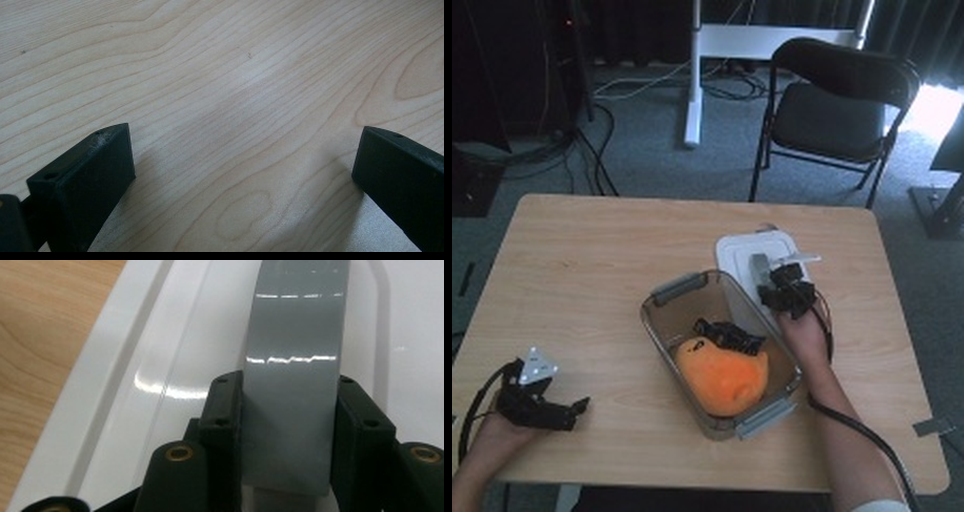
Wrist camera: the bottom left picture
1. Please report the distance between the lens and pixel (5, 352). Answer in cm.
That's 14.8 cm.
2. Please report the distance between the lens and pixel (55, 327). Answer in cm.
That's 15.2 cm.
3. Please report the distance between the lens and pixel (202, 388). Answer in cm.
That's 13.0 cm.
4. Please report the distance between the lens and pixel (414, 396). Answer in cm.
That's 9.7 cm.
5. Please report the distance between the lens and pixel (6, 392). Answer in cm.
That's 13.9 cm.
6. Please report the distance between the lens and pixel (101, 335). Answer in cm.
That's 14.7 cm.
